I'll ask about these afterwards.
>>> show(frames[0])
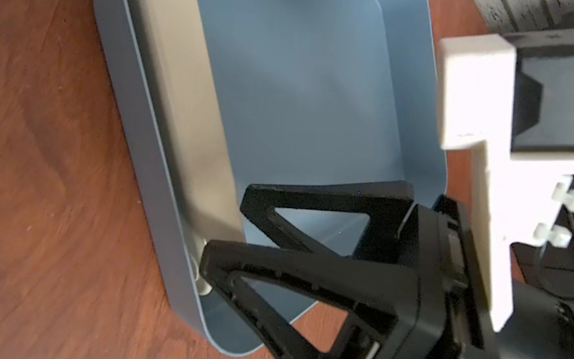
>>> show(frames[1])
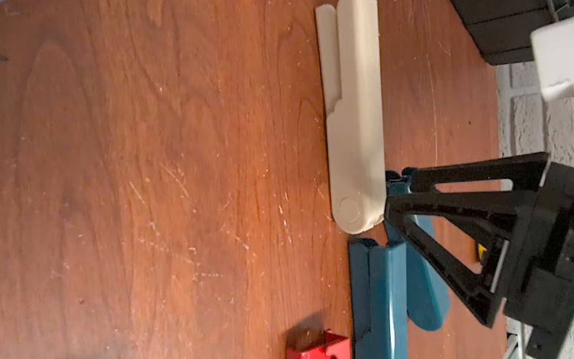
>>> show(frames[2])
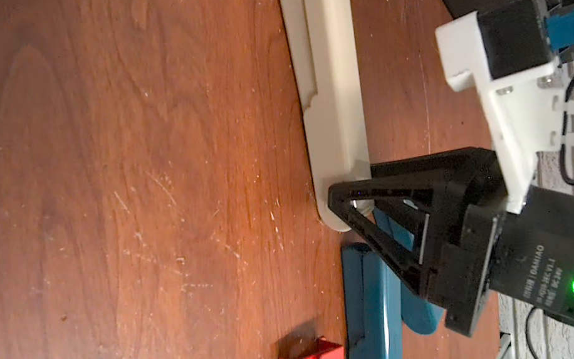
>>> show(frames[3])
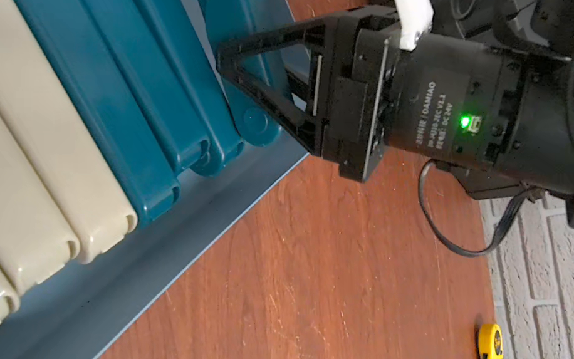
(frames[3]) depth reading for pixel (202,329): 26.3cm
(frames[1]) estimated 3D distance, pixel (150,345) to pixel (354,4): 21.8cm
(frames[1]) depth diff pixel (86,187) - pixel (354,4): -9.4cm
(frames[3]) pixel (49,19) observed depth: 19.0cm
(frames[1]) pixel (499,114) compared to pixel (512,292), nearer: pixel (512,292)
